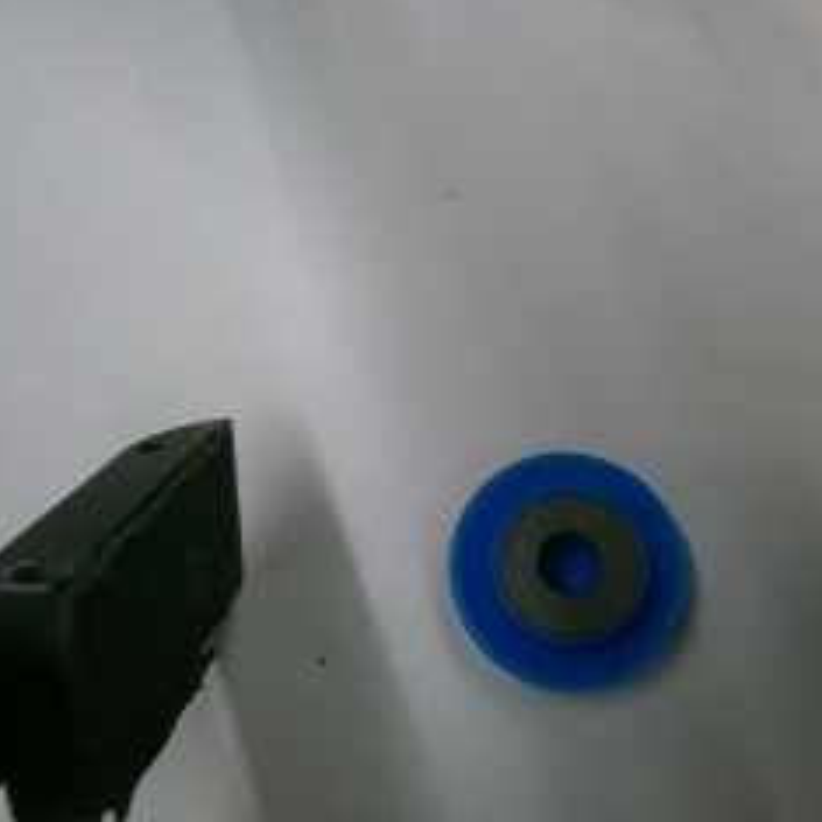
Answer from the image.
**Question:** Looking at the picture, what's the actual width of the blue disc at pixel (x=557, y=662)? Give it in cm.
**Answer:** 3.0 centimetres.

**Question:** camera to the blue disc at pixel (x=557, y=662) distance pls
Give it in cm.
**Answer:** 9.1 centimetres.

